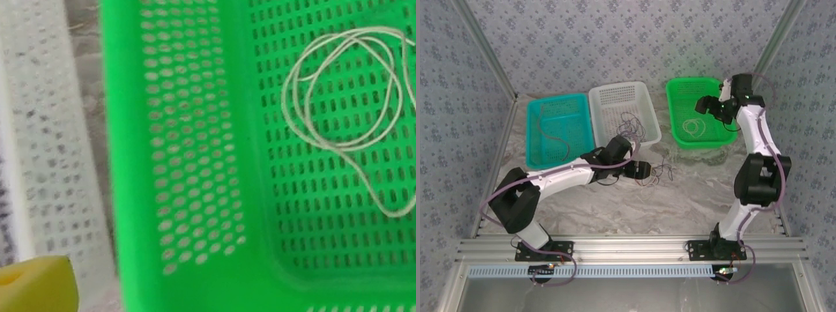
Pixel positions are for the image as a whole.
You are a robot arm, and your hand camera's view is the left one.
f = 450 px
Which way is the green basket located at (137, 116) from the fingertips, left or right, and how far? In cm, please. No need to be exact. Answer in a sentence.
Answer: Centering the tool tip on the green basket located at (137, 116) calls for a sideways translation of 6 cm left.
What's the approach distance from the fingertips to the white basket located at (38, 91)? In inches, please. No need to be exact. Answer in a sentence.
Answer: The fingertips would draw level with the white basket located at (38, 91) after a forward move of 8 in.
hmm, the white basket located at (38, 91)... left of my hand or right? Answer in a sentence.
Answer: Relative to the gripper, the white basket located at (38, 91) is on the left.
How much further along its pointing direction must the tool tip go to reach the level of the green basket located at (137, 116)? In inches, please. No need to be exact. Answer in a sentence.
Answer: In the pointing direction, the distance still to close between the jaws and the green basket located at (137, 116) is 5 in.
